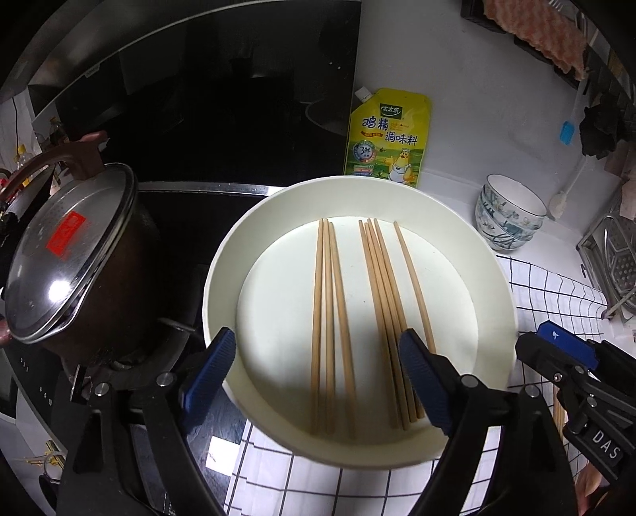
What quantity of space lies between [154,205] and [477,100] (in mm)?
566

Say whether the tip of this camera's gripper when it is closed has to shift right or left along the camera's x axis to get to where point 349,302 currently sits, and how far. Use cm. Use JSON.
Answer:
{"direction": "right", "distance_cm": 3.3}

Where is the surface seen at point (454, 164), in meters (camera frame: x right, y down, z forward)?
(0.240, -0.177, 0.351)

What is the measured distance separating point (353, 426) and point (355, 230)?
0.219m

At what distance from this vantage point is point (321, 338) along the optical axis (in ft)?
0.717

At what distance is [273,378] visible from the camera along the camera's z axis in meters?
0.195

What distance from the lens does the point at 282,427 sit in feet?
0.491

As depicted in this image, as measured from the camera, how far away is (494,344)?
0.624 feet

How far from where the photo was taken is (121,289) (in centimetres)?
13.5

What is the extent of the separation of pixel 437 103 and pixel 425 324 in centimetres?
32.0

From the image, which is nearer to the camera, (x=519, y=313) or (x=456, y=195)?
(x=519, y=313)

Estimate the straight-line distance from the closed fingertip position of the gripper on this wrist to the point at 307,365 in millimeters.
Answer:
91

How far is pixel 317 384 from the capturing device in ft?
0.633

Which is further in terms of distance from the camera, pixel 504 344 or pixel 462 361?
pixel 462 361

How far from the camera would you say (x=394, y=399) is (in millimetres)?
186

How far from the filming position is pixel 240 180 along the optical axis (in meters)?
0.358

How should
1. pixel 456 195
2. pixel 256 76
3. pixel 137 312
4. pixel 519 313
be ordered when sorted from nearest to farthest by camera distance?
pixel 137 312
pixel 256 76
pixel 519 313
pixel 456 195

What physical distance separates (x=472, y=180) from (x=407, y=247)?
232mm

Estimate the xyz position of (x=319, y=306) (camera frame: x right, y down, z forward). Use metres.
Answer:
(0.002, 0.039, 0.236)

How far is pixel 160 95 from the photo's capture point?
0.243 meters

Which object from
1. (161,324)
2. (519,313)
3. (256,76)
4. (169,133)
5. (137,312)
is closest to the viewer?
(137,312)

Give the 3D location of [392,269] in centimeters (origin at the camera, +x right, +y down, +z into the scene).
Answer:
(8.3, 0.3, 26.4)

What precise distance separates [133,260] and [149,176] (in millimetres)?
342

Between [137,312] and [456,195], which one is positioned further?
[456,195]

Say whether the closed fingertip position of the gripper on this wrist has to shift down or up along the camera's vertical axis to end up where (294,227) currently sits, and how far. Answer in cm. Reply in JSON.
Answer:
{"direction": "up", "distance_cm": 8.2}

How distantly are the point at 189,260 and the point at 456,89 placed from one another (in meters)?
0.452

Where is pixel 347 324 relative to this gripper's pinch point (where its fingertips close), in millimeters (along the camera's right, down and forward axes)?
(28, 21, 98)
